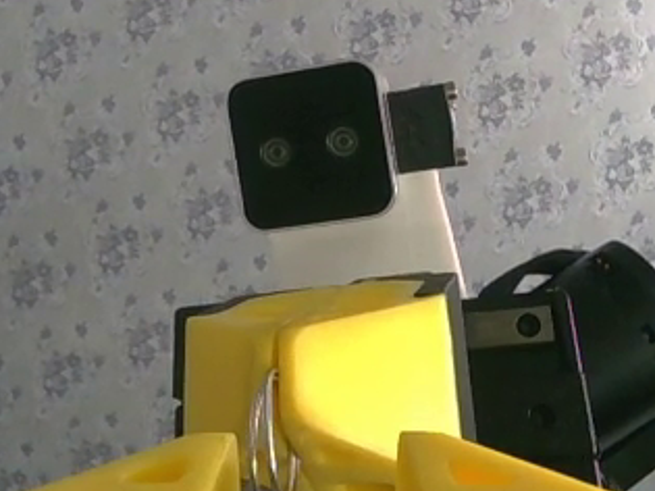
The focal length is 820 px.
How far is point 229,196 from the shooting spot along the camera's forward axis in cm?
69.3

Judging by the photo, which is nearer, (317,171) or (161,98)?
(317,171)

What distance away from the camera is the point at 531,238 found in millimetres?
685

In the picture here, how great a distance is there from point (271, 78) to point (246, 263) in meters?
0.50

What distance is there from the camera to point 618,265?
27.2cm

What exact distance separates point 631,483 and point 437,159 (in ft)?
0.48

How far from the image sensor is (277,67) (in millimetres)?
663

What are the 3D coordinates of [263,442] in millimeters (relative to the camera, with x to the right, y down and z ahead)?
(-10, 30, 127)

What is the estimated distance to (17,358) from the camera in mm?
741

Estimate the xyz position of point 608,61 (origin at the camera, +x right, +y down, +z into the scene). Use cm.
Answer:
(22.4, -14.7, 64.5)

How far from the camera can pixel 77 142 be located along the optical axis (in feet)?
2.26

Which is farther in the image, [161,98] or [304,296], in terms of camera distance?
[161,98]

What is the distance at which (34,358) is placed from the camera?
0.74m

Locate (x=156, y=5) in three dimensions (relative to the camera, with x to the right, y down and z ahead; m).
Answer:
(-0.141, -0.198, 0.656)

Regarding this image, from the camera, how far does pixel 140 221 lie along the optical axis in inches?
27.70

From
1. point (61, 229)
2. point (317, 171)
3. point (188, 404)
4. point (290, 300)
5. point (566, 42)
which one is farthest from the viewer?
point (61, 229)

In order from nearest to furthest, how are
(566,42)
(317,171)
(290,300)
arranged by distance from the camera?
(290,300) < (317,171) < (566,42)

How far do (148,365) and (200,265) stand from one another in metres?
0.10

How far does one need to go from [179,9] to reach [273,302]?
539mm

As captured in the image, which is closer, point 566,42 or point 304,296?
point 304,296

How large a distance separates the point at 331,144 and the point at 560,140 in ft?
1.60

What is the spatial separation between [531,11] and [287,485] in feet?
1.89

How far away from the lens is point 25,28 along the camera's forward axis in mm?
667
